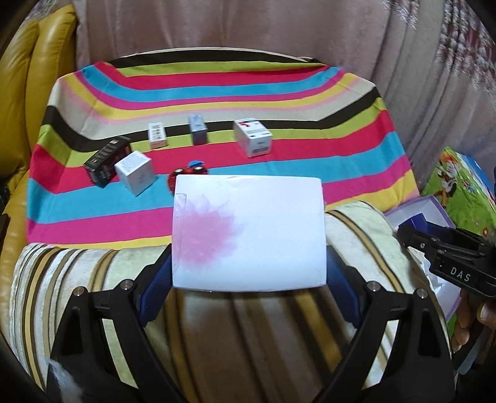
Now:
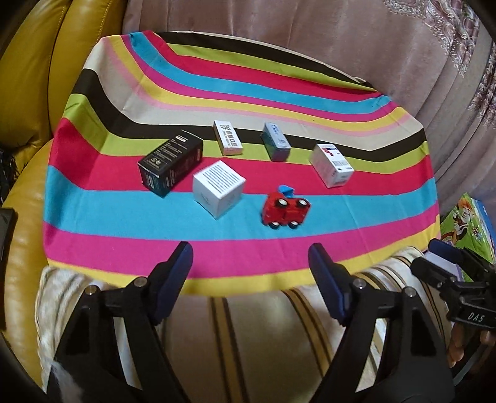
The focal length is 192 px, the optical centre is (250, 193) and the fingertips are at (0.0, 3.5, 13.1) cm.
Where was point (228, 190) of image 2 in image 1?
[134, 169]
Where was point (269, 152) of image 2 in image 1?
[192, 138]
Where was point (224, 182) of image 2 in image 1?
[133, 164]
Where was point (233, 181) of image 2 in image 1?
[140, 162]
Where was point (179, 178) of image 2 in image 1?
[112, 171]
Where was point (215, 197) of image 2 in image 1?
[125, 177]
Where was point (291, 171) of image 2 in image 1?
[211, 150]
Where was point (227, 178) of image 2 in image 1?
[136, 161]
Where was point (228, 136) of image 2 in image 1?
[156, 133]
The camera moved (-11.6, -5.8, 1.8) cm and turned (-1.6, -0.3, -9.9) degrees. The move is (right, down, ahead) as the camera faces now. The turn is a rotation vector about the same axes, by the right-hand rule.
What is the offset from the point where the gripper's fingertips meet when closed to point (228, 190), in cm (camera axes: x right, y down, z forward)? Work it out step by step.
Match in image 1: (134, 169)
Lens distortion: too large to triangulate
Depth by eye ≈ 19.2 cm
Right of the camera = (x - centre x) · depth / focal length = (228 - 250) · 19.2 / 192 = -2.2 cm
Down from the camera = (y - centre y) · depth / focal length = (190 - 193) · 19.2 / 192 = -0.3 cm
From the fingertips = (right, down, depth) - fingertips = (-2.2, -0.3, 19.2) - (0.0, 3.5, 13.1) = (-2.2, -3.8, 6.1) cm
Between the fingers? no
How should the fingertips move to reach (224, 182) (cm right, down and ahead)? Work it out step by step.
Match in image 1: (133, 164)
Lens distortion: too large to triangulate
Depth by eye ≈ 19.7 cm
Right of the camera = (x - centre x) · depth / focal length = (224 - 250) · 19.7 / 192 = -2.7 cm
Down from the camera = (y - centre y) · depth / focal length = (182 - 193) · 19.7 / 192 = -1.1 cm
From the fingertips = (right, down, depth) - fingertips = (-2.7, -1.1, 19.7) - (0.0, 3.5, 13.1) = (-2.7, -4.6, 6.6) cm
Between the fingers? no
